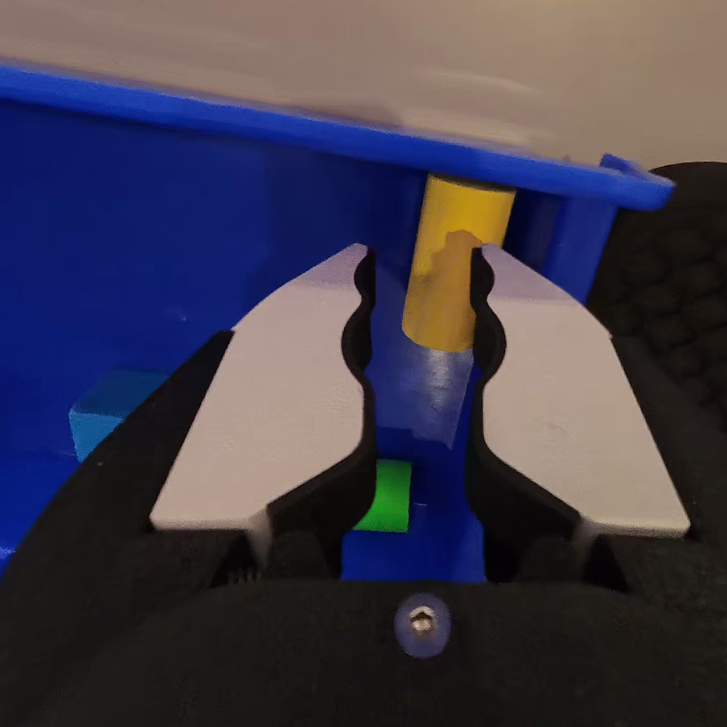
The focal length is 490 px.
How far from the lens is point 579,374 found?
83 millimetres

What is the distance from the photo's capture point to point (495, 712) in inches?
1.91

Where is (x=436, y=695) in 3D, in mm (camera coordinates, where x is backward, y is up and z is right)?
(-50, -29, 7)

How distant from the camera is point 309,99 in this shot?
163mm

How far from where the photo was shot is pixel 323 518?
0.249 feet

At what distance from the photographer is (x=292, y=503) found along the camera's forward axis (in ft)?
0.23

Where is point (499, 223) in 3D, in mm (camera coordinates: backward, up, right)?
(-121, 38, 37)

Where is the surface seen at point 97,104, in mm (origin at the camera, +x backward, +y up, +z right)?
(-77, 42, -41)

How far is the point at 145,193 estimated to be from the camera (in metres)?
0.19

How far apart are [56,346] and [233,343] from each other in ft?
0.60

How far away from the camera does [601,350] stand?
3.42 inches

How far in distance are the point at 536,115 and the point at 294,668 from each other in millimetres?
166

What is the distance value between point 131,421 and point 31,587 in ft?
0.08

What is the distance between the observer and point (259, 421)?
0.266 ft

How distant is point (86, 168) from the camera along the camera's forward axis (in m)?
0.19
